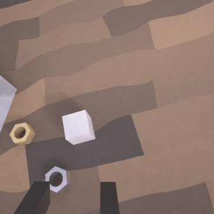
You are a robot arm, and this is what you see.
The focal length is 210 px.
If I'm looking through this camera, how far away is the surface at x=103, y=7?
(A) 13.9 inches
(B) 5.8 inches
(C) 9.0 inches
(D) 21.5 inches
A
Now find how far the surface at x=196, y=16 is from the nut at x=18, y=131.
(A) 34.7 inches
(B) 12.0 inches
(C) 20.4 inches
B
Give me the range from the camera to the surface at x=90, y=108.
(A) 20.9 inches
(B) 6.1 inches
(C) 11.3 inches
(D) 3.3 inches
C
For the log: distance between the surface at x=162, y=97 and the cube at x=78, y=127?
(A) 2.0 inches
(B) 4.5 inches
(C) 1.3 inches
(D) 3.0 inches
B
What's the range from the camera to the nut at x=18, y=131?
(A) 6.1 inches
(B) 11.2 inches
B
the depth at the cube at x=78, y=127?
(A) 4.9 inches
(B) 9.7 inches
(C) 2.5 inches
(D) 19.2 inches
B
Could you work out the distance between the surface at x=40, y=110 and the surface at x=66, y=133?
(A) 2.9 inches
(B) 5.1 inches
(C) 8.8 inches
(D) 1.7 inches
A
